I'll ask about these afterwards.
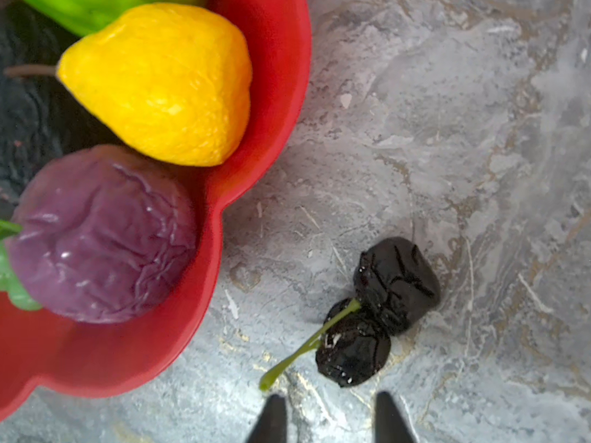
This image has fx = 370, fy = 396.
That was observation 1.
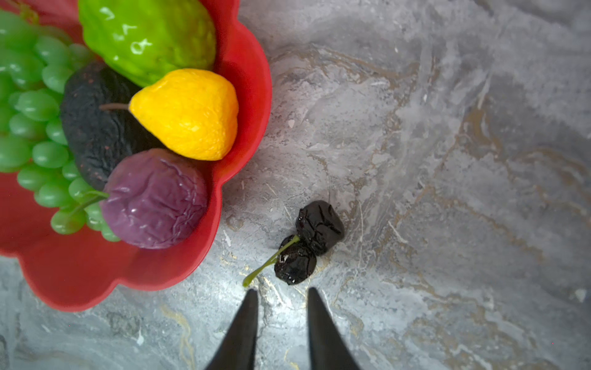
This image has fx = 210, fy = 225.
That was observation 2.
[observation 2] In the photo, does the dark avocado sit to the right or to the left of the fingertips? left
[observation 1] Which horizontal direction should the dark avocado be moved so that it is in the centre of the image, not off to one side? right
